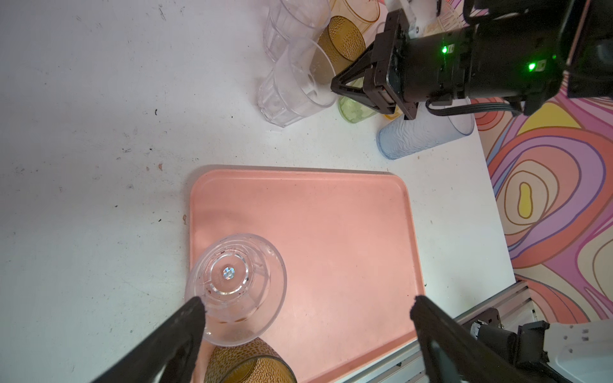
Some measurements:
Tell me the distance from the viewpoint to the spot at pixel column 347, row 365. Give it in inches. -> Its depth is about 12.1 inches.
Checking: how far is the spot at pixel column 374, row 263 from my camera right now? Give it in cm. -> 36.7 centimeters from the camera.
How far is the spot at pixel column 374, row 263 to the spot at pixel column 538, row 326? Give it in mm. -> Just about 276 millimeters.
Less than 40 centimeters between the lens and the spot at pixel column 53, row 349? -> Yep.
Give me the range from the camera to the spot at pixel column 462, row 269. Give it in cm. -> 48.1 centimeters, roughly.
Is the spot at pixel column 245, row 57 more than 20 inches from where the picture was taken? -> Nope.
